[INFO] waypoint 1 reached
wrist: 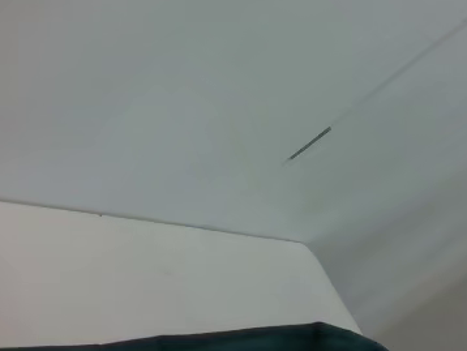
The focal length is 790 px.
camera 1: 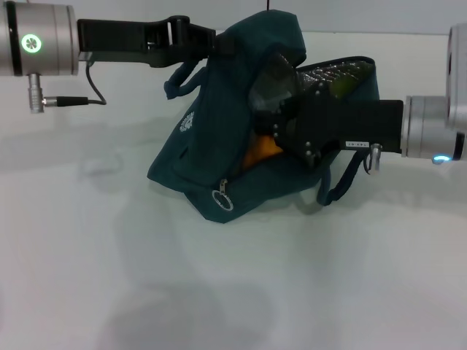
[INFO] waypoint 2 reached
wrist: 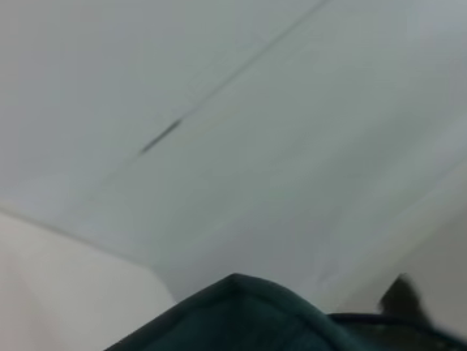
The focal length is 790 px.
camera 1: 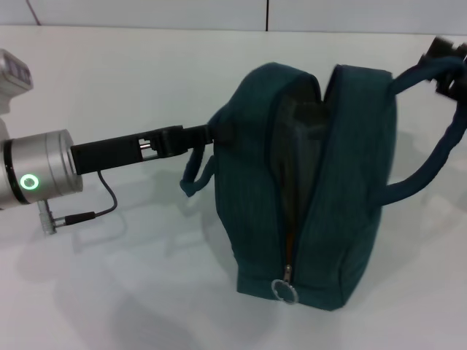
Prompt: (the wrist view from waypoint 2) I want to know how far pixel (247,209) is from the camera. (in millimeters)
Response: About 925 mm.

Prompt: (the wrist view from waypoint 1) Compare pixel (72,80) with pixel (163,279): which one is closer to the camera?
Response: Pixel (72,80), by the look of it.

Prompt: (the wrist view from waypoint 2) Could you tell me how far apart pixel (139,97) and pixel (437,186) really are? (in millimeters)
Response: It comes to 887 mm.

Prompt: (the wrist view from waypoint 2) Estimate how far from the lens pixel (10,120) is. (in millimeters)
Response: Roughly 543 mm.

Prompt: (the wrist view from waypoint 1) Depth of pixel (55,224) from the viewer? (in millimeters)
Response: It's 528 mm away.

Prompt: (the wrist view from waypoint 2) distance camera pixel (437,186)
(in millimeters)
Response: Somewhere near 1384 mm.

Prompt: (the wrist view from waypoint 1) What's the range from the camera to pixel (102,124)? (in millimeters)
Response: Pixel (102,124) sits about 476 mm away.

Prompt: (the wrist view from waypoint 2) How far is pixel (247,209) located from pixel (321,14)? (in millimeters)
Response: Approximately 314 mm.

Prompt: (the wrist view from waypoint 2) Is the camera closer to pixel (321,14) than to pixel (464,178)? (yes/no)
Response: yes

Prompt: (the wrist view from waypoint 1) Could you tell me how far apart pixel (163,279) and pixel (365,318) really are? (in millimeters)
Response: About 963 mm apart.

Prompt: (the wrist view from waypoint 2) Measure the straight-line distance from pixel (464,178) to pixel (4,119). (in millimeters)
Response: That's roughly 1099 mm.

